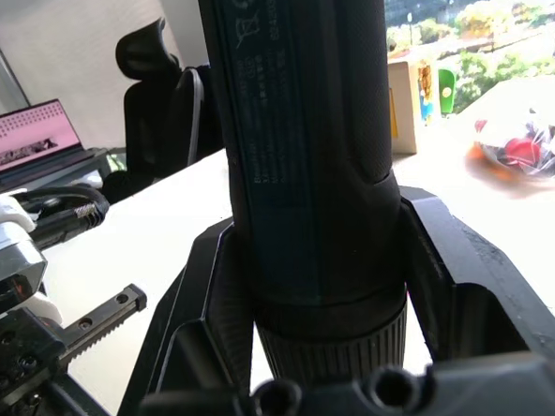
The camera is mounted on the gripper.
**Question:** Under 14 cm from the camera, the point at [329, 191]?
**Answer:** Yes

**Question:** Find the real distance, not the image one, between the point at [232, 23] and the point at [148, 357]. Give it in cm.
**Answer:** 5.7 cm

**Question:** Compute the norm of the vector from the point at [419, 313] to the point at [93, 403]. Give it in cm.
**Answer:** 15.4 cm

